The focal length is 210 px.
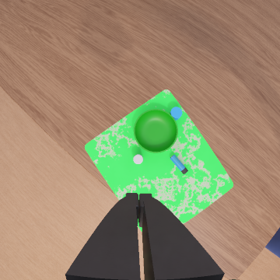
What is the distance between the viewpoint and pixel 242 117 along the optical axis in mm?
496

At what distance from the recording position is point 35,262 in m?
1.23

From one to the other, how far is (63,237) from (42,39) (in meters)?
1.21

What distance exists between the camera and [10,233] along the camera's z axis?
125.5 cm

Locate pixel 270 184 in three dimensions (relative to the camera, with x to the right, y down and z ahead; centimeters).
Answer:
(34.3, 11.4, 47.7)

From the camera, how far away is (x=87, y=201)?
1265 mm

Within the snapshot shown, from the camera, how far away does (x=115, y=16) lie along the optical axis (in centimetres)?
53.4

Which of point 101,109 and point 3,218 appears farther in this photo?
point 3,218

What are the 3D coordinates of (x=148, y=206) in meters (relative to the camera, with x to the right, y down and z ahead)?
(0.006, 0.045, 0.140)

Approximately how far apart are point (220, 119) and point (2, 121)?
148.2cm

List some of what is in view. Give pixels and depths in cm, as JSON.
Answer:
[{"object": "cylinder", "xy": [137, 159], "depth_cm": 46.3}, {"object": "battery", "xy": [179, 164], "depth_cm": 47.5}, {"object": "bowl", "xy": [155, 131], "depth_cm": 49.4}]

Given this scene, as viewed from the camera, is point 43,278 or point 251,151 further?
point 43,278

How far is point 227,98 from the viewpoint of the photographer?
501 mm

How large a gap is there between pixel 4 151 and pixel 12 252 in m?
0.78

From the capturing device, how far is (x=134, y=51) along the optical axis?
520 millimetres

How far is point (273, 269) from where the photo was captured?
1169mm

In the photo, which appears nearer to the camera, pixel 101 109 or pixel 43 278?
pixel 101 109

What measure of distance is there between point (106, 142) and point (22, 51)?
39.1 cm
